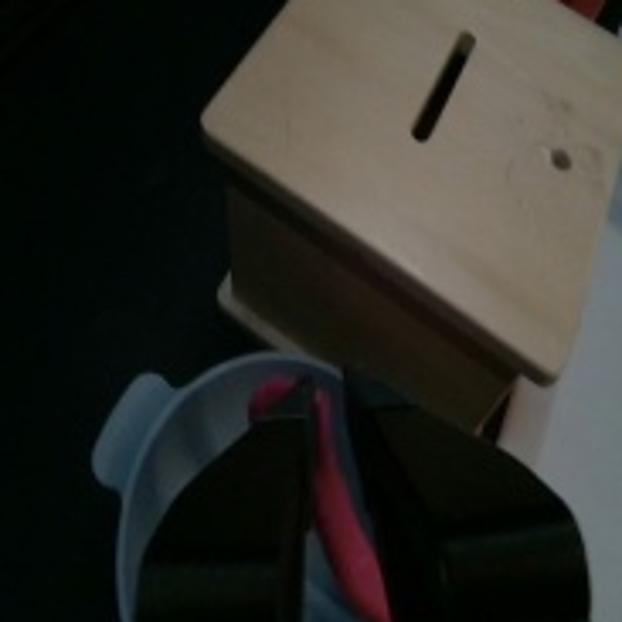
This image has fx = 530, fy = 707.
what depth is the wooden box at (429, 164) at
Answer in millimetres. Answer: 213mm
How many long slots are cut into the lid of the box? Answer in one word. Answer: One
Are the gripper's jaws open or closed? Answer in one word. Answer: Closed
Identify the one closer to the camera: the point at (375, 399) or the point at (351, 158). Answer: The point at (375, 399)
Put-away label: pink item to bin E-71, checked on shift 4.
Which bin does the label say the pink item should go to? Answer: The pink item should go to bin E-71.
Is it more than 30mm from the camera to the point at (463, 552)? True or false? Answer: True
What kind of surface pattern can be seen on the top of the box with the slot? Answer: It has a pale, natural wood grain with a few faint marks.
